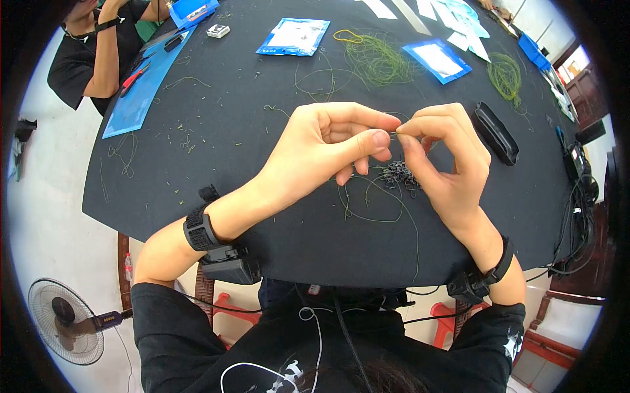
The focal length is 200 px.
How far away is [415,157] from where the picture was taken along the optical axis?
5.46 inches

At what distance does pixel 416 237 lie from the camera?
0.21m

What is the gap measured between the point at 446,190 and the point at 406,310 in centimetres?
105.1

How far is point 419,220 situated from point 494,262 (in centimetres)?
11.6

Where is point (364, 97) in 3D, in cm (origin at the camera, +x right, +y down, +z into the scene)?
(6.9, -13.7, 24.6)

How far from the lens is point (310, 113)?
143 mm

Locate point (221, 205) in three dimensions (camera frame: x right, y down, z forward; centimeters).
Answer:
(-8.0, 0.7, 15.9)

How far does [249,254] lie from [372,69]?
0.31 metres

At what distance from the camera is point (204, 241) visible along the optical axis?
0.16 m

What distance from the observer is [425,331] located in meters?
0.78

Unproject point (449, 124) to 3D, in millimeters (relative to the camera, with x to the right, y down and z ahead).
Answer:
(93, -50, 109)

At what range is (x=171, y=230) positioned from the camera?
173 millimetres

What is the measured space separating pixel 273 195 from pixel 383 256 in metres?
0.15

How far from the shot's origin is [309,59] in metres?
0.26

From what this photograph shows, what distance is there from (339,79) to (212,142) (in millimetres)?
201

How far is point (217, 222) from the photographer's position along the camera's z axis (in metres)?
0.16

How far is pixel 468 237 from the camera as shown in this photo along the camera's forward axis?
0.16 metres
